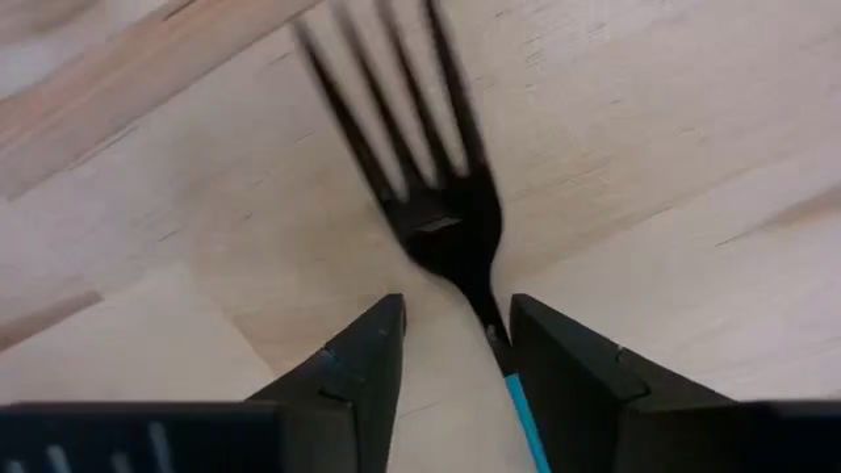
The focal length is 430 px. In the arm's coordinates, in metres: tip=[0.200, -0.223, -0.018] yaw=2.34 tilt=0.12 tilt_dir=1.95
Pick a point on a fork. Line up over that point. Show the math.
Fork: pixel (444, 218)
Where the gripper would land: (462, 314)
Gap right in the picture ≈ -0.006 m
Gap up in the picture ≈ 0.028 m
Picture right, in the arm's axes = (cos(yaw), sin(yaw)) = (cos(2.34), sin(2.34)) = (-0.696, 0.718)
Picture up, in the arm's axes = (-sin(yaw), cos(yaw)) = (-0.718, -0.696)
Move = gap right × picture right + gap up × picture up = -0.006 × (-0.696, 0.718) + 0.028 × (-0.718, -0.696) = (-0.016, -0.024) m
Goal = tip + move = (0.200, -0.223) + (-0.016, -0.024) = (0.184, -0.247) m
Distance to move = √((-0.016)² + (-0.024)²) = 0.029 m
Lined up to begin with (within 0.02 m)? 0.029 ≥ 0.02, so no
